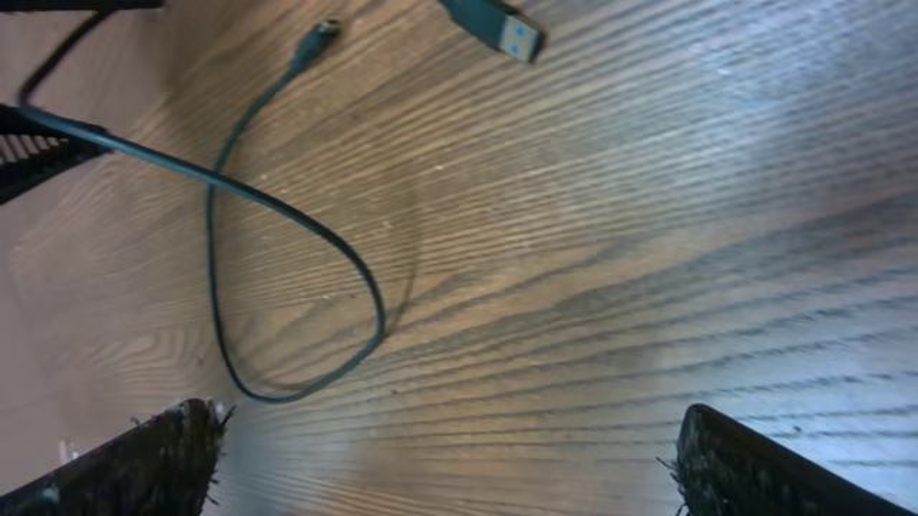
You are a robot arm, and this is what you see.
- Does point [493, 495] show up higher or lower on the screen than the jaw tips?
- lower
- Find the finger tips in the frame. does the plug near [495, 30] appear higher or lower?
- higher
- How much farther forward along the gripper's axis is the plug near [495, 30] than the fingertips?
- 116 millimeters
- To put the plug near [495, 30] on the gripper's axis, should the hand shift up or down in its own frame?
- up
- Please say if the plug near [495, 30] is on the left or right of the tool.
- right
